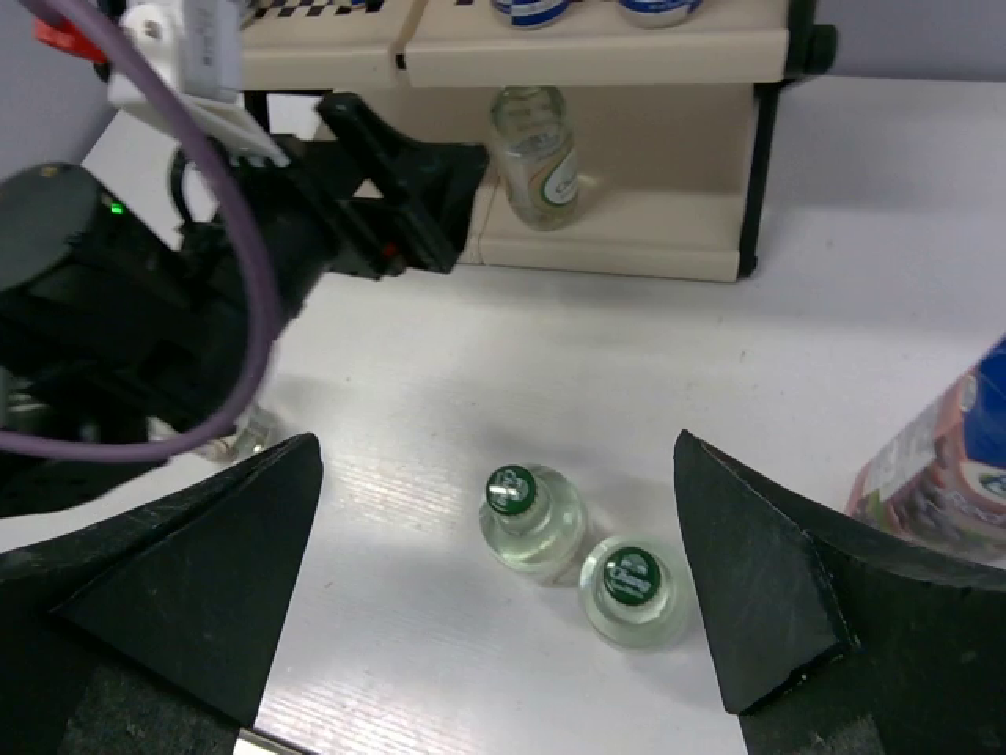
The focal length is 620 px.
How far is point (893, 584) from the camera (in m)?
0.063
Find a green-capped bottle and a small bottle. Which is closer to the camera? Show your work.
Green-capped bottle: at (637, 593), depth ~ 28.3 cm
Small bottle: at (532, 132), depth ~ 46.8 cm
Compare the depths: 28.3 < 46.8
Answer: green-capped bottle
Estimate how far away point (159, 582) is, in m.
0.085
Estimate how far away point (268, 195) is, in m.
0.287
